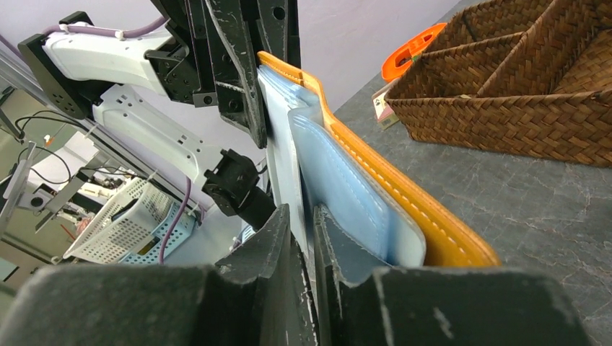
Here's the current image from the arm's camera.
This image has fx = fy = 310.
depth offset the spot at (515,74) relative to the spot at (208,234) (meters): -0.452
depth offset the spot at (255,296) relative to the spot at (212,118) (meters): -0.745
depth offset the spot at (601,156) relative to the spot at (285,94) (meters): 0.114
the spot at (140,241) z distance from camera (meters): 0.797
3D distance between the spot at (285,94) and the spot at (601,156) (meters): 0.271
